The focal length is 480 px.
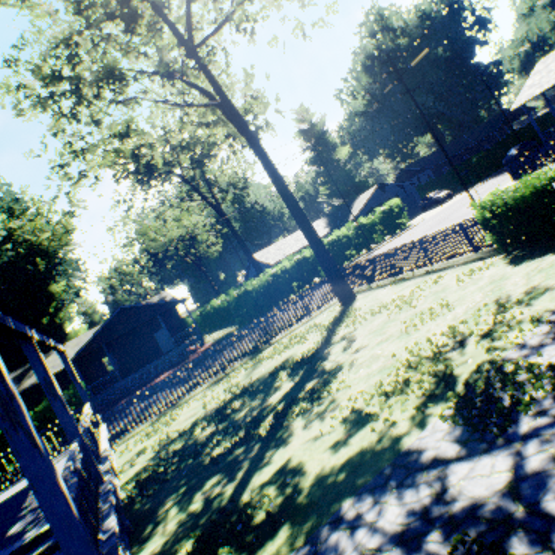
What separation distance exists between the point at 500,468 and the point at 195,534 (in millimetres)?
5103

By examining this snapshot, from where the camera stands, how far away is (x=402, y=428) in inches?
300

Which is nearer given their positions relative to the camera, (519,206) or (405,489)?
(405,489)

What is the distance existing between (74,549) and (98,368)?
147 ft

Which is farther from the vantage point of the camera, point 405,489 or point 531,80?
point 531,80

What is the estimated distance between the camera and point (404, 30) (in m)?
73.2

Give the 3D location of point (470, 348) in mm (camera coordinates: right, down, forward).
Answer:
(3600, 1271, 8943)

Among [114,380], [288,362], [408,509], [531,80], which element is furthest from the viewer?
[114,380]

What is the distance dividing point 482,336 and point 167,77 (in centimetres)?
2125

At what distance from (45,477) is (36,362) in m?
5.19

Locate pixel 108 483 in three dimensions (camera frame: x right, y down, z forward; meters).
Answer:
(-3.10, 3.75, 9.91)

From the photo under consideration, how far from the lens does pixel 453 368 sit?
8560 millimetres

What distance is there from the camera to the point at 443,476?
5881 millimetres

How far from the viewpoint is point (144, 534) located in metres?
9.79

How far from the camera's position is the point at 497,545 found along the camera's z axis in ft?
14.7

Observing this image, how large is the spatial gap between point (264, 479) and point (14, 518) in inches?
279

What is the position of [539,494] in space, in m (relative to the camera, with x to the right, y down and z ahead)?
(2.49, 2.01, 4.71)

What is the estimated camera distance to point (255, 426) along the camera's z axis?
39.7ft

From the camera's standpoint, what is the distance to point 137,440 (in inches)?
761

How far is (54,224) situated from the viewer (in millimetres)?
71578

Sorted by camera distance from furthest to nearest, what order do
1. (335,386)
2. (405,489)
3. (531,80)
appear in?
(531,80) > (335,386) > (405,489)

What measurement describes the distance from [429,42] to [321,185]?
2913 centimetres
